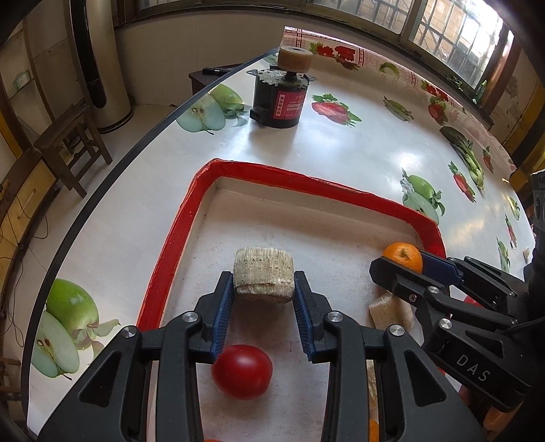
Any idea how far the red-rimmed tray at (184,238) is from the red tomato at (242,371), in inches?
3.3 in
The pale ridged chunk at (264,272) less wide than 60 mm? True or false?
true
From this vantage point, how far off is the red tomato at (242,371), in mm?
82 mm
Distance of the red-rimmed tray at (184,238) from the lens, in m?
0.125 m
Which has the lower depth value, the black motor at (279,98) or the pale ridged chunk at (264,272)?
the pale ridged chunk
